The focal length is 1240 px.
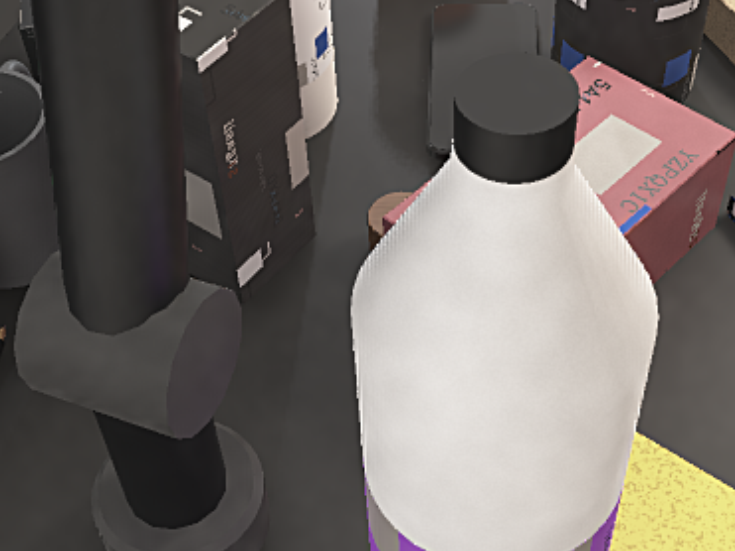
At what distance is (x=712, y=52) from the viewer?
78.9 centimetres

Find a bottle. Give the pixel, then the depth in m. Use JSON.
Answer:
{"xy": [498, 411], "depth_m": 0.327}

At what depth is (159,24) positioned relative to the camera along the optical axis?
0.387 metres

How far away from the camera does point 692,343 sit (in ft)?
2.090

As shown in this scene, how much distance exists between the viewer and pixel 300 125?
0.635 m

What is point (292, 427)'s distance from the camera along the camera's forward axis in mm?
613

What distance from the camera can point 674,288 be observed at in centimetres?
66.2

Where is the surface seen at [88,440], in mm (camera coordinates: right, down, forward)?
(-140, 83, 613)

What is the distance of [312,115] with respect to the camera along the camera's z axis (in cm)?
74.4

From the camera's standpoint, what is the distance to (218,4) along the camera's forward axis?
0.568m

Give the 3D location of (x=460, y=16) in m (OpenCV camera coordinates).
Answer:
(0.060, -0.167, 0.812)
